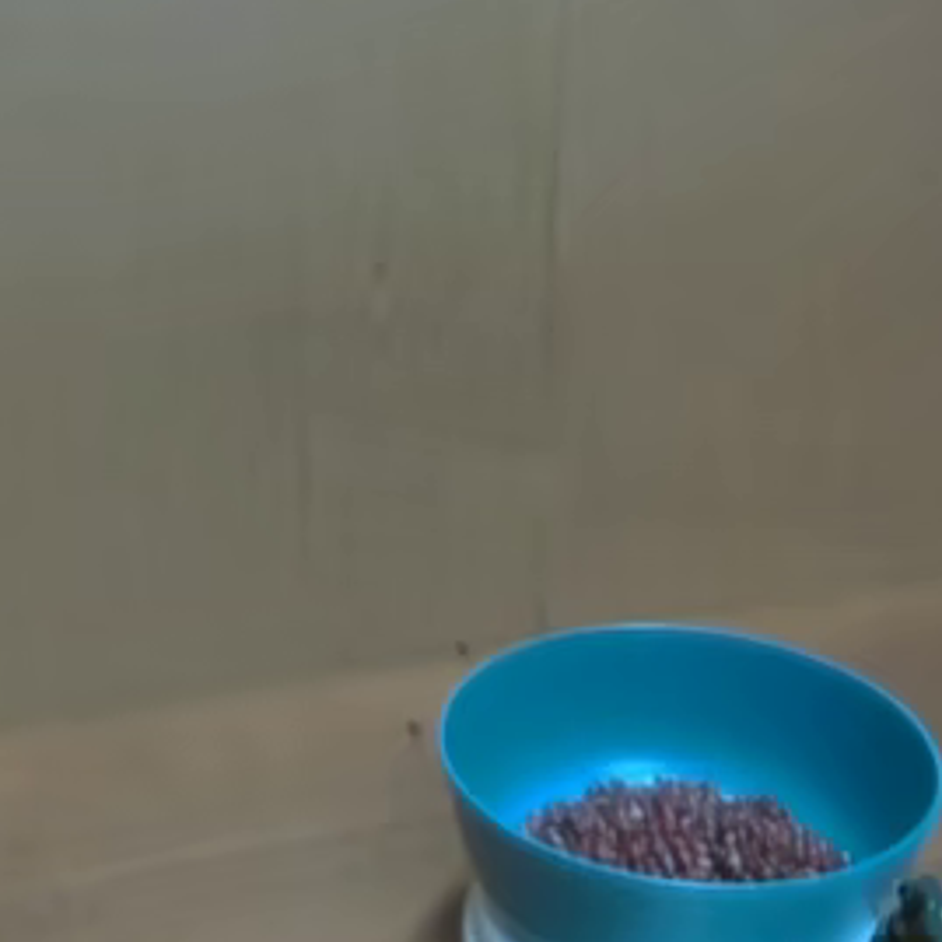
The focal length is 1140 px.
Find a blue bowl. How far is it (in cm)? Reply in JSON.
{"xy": [604, 702], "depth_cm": 47.2}
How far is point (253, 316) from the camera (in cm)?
59.9
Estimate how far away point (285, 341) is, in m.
0.608
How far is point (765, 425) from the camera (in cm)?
69.6
